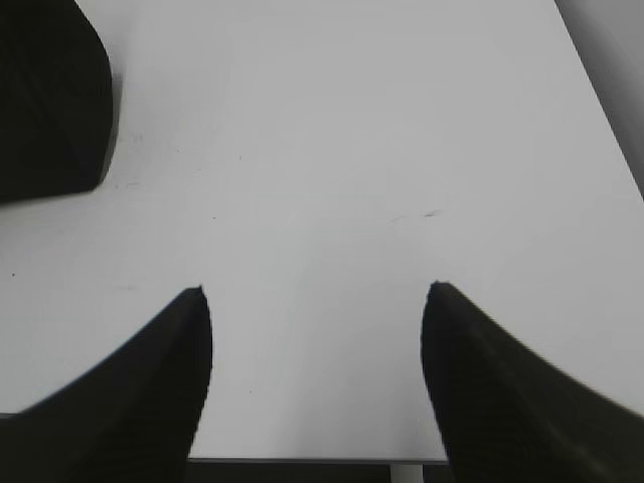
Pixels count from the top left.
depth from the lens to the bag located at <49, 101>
35.5 centimetres.
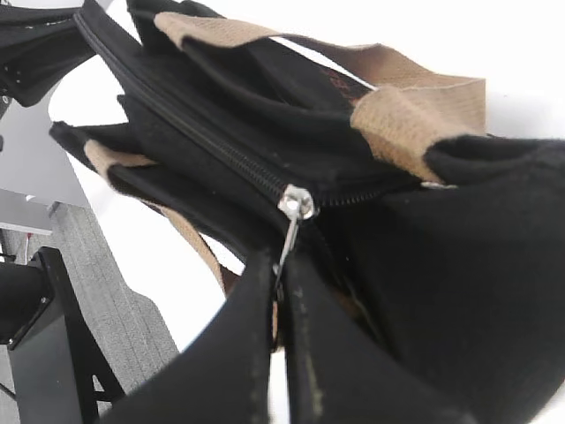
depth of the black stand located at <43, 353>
54.3 centimetres.
